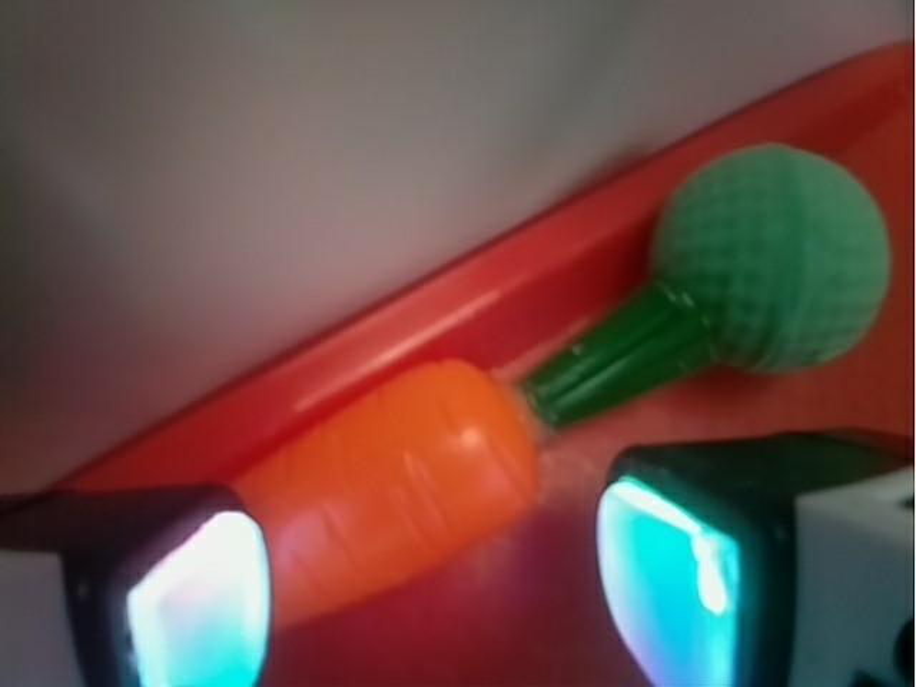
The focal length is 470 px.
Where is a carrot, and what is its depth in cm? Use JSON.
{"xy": [424, 465], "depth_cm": 6.1}
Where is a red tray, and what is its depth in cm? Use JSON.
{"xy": [513, 614], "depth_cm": 6.8}
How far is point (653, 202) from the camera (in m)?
0.074
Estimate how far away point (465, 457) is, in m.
0.061
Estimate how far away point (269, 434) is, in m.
0.066
